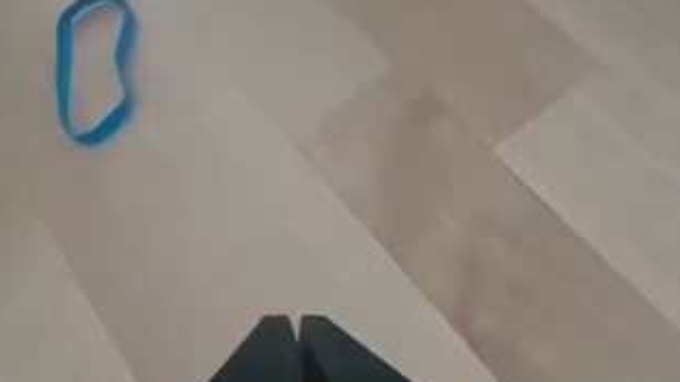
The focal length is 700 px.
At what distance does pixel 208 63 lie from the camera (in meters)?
0.28

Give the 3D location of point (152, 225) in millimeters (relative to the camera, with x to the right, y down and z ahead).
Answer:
(-69, 13, 251)

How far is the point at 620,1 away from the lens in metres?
0.26

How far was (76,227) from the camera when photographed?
25.5 centimetres

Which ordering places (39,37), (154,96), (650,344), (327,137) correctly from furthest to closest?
1. (39,37)
2. (154,96)
3. (327,137)
4. (650,344)

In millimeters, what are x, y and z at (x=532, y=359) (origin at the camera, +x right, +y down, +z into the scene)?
(55, 49, 212)

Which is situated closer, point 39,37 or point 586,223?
point 586,223

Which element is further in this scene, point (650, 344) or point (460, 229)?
point (460, 229)

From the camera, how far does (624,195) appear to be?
9.04 inches

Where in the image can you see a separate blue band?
(93,65)

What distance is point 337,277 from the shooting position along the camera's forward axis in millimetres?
232

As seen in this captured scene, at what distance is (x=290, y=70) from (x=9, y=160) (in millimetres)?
121

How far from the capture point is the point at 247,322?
23.0 cm

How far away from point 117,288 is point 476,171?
12.9 centimetres

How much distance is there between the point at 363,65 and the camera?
0.869ft

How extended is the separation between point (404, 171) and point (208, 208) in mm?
70

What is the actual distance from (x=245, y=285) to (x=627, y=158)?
0.13 metres

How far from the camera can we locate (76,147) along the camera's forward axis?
27.1 centimetres
